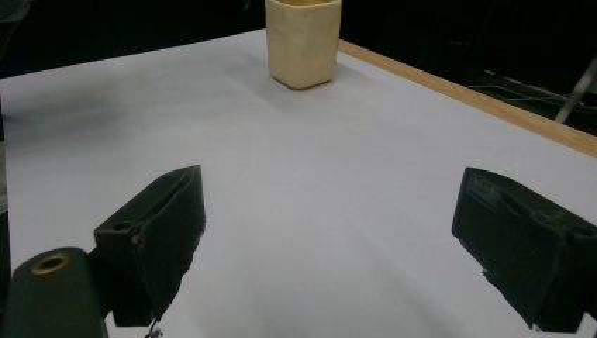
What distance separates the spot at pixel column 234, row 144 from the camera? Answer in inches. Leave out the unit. 13.2
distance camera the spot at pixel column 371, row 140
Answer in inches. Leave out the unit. 13.6
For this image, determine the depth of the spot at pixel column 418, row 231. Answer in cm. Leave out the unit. 24.7
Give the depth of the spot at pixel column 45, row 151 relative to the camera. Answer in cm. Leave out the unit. 32.5
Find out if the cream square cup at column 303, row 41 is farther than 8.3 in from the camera Yes
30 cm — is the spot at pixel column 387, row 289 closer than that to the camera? Yes
